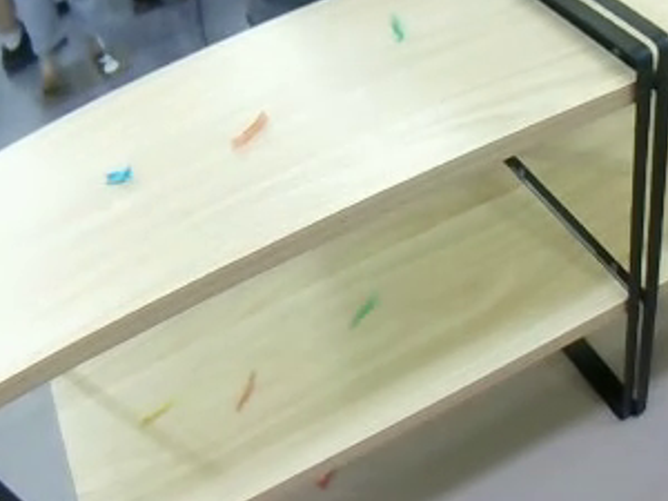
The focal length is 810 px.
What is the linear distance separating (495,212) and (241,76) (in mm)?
233

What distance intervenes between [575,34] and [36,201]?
0.324m

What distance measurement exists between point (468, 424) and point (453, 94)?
34.0 centimetres

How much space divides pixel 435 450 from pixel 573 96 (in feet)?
1.183

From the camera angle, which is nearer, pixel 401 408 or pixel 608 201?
pixel 401 408

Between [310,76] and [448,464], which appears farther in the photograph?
[448,464]

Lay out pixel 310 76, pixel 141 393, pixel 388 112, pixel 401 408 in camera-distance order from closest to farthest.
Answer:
1. pixel 388 112
2. pixel 310 76
3. pixel 401 408
4. pixel 141 393

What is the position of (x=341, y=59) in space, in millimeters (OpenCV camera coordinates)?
(3, -113, 469)

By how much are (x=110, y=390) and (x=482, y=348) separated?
0.898ft

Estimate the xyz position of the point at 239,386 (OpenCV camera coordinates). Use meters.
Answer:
(-0.067, 0.093, 0.554)

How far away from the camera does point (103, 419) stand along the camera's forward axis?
1.852 feet

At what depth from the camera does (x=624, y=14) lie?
1.352 ft

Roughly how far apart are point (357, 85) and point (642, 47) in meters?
0.157

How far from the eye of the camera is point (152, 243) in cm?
40.2

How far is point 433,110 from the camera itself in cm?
41.8

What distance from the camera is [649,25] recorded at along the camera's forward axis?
15.71 inches

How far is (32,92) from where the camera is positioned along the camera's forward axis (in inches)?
108.71

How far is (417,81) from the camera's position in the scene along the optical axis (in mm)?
438

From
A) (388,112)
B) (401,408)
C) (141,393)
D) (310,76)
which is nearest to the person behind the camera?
(388,112)

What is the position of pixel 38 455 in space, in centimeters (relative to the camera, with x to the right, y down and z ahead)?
(-63.5, 41.6, 160.5)

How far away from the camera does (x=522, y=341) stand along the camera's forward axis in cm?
52.2

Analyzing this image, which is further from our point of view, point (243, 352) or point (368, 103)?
point (243, 352)

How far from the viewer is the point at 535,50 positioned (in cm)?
43.4
